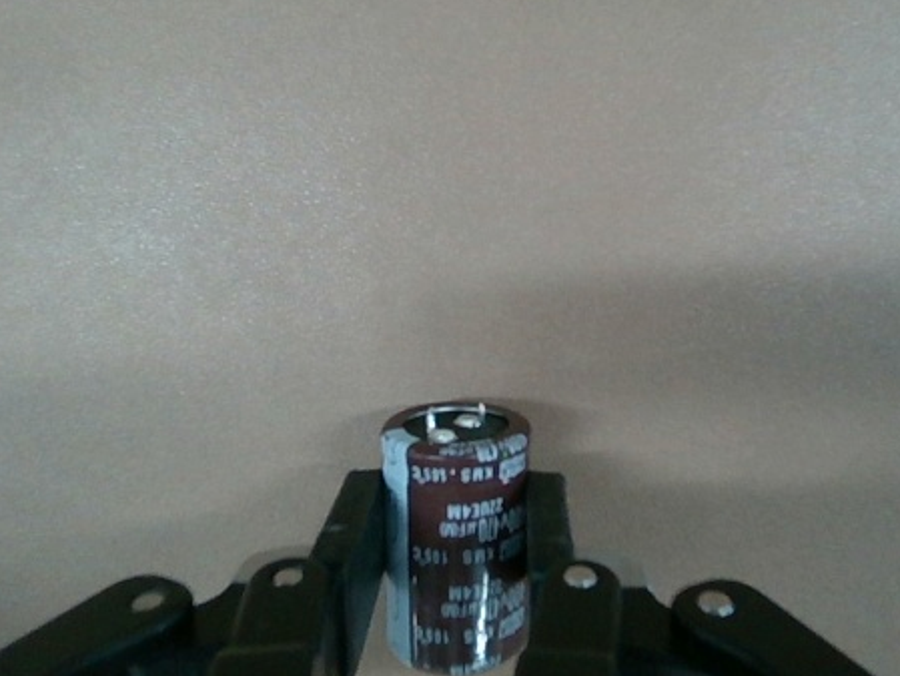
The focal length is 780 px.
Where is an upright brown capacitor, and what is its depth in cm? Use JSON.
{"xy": [454, 566], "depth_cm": 14.6}
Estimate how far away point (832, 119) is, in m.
0.183
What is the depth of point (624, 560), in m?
0.173
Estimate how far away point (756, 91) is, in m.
0.184
